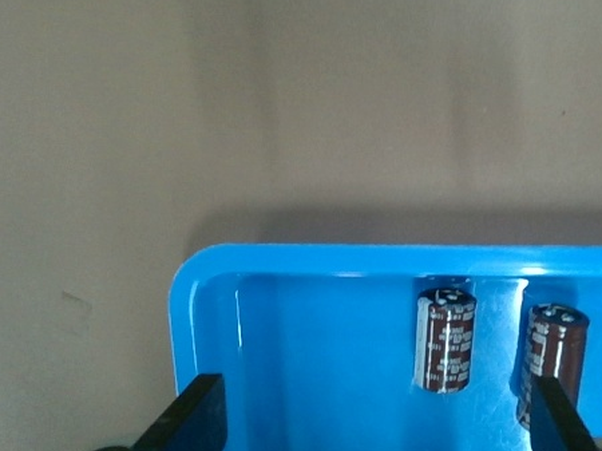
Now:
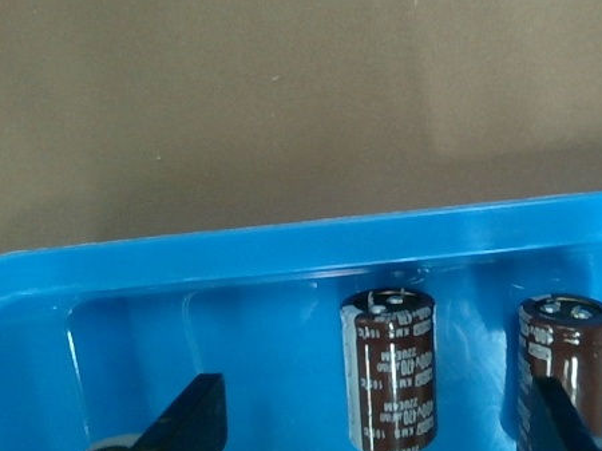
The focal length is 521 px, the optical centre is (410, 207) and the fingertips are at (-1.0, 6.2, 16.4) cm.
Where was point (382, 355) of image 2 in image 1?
[442, 329]
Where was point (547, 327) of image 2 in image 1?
[545, 323]
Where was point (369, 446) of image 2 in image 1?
[427, 384]
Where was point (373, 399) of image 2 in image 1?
[433, 356]
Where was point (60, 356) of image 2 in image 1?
[232, 308]
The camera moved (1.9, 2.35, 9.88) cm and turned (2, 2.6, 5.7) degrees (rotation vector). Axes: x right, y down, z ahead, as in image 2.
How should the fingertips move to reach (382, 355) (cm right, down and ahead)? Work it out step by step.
In image 1: (442, 329)
Lens distortion: small
Corrected for the turn = (442, 329) rotated by (-2, -2.6, -5.7) degrees = (431, 345)
Disparity in x = 431 - 382 = 49 px
Pixels from centre = 431 - 410 = 21 px
Depth = (focal length * move right - pixels from centre * move ahead) / disparity = (521 * 1.9 - 21 * 9.88) / 49 = (989.9 - 207.48) / 49 = 782.42 / 49 = 16.0 cm
Right of the camera = (x - centre x) * depth / focal length = (382 - 410) * 16.0 / 521 = -0.9 cm
Down from the camera = (y - centre y) * depth / focal length = (355 - 207) * 16.0 / 521 = 4.5 cm
Offset = (right, down, depth) - fingertips = (-0.9, 4.5, 16.0) - (-1.0, 6.2, 16.4) = (0.1, -1.7, -0.4) cm
Is that point where the fingertips would close? maybe
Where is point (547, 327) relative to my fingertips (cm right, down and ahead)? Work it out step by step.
In image 1: (545, 323)
Lens distortion: small
Corrected for the turn = (545, 323) rotated by (-2, -2.6, -5.7) degrees = (533, 328)
Disparity in x = 533 - 547 = -14 px
Pixels from centre = 533 - 410 = 123 px
Depth = (focal length * move right - pixels from centre * move ahead) / disparity = (521 * 1.9 - 123 * 9.88) / (-14) = (989.9 - 1215.24) / (-14) = -225.34 / (-14) = 16.1 cm
Right of the camera = (x - centre x) * depth / focal length = (547 - 410) * 16.1 / 521 = 4.2 cm
Down from the camera = (y - centre y) * depth / focal length = (327 - 207) * 16.1 / 521 = 3.7 cm
Offset = (right, down, depth) - fingertips = (4.2, 3.7, 16.1) - (-1.0, 6.2, 16.4) = (5.2, -2.5, -0.3) cm
Is that point where the fingertips would close? no
